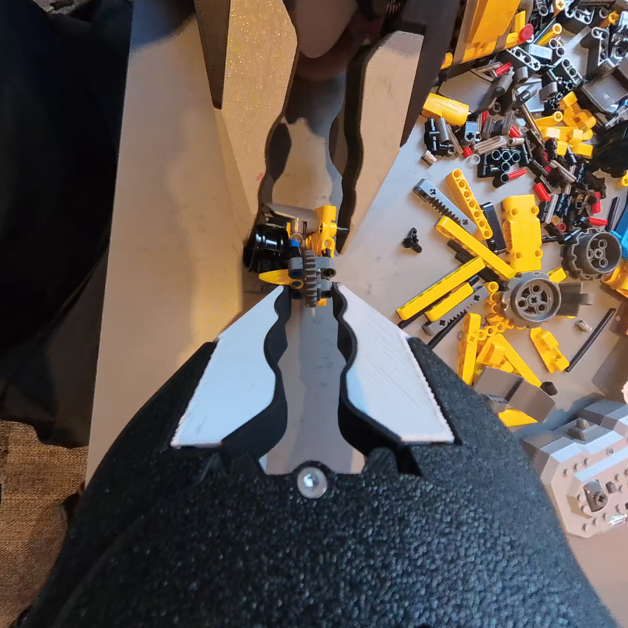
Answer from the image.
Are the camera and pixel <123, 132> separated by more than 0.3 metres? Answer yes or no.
No
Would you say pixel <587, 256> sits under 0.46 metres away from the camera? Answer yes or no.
Yes
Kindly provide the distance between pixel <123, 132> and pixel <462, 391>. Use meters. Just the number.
0.234
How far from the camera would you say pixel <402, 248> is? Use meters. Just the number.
0.193
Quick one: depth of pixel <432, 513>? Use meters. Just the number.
0.047
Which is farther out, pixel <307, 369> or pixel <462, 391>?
pixel <307, 369>
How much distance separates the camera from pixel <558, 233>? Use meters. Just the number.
0.201
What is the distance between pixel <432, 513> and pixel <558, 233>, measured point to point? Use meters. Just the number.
0.247
